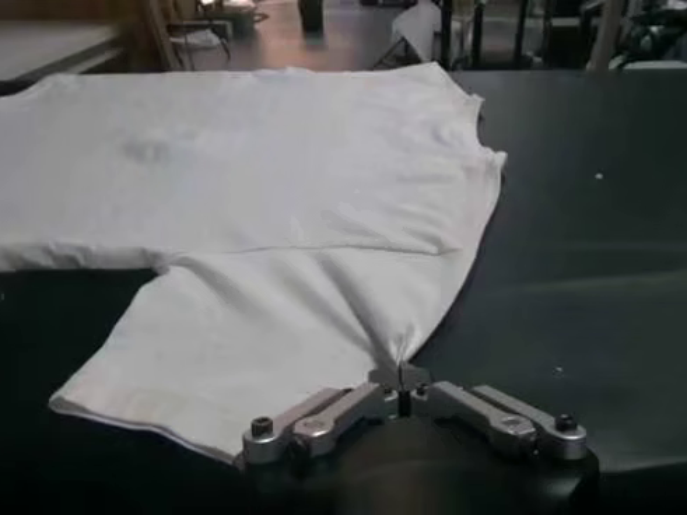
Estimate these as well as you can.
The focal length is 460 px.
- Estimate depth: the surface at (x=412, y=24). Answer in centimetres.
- About 304 cm.
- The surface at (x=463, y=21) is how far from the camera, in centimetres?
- About 327 cm.
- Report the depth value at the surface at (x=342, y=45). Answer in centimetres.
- About 426 cm.
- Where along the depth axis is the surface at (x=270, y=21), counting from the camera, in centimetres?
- About 535 cm.
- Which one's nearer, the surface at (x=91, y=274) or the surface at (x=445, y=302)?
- The surface at (x=445, y=302).
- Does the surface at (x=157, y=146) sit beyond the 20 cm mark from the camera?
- Yes.
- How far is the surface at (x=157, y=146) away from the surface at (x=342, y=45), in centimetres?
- About 421 cm.
